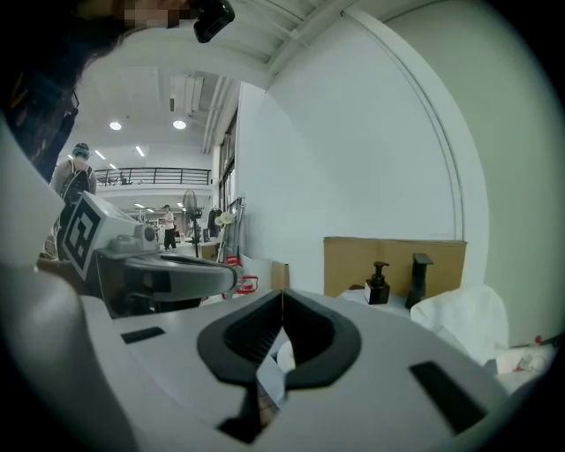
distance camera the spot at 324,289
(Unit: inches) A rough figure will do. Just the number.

27

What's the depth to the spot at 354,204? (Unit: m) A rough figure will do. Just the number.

0.56

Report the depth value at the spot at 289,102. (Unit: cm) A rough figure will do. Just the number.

89

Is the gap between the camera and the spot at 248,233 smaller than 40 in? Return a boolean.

false

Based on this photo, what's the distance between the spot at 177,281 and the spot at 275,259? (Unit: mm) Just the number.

1086

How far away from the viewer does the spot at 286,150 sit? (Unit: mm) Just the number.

953

